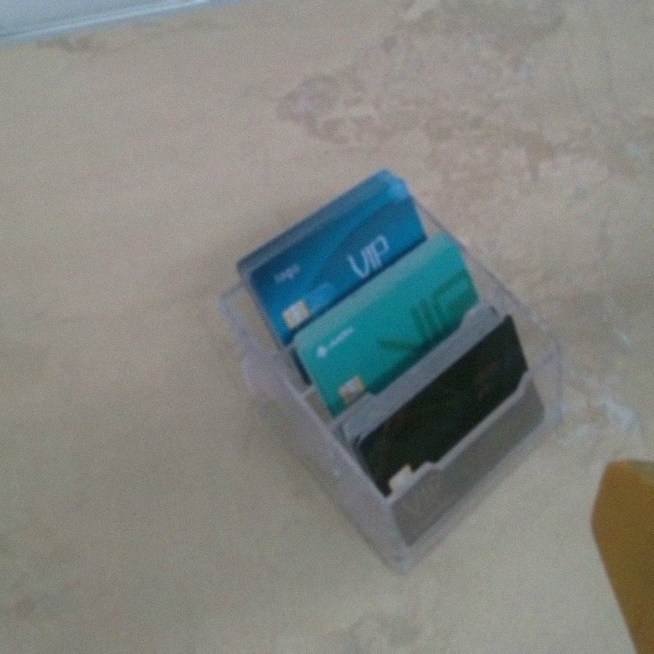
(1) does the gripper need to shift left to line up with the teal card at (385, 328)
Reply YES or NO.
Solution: NO
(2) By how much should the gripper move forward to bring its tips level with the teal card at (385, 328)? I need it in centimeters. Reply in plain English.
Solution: The gripper's remaining advance to be level with the teal card at (385, 328) is 14.7 centimeters.
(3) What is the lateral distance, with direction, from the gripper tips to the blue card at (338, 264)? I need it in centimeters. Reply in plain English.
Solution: Relative to the jaws, the side-to-side position of the blue card at (338, 264) is 2.4 centimeters to the right.
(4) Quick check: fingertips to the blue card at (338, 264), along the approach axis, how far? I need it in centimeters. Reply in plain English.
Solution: The remaining forward travel before the fingers are even with the blue card at (338, 264) is 16.7 centimeters.
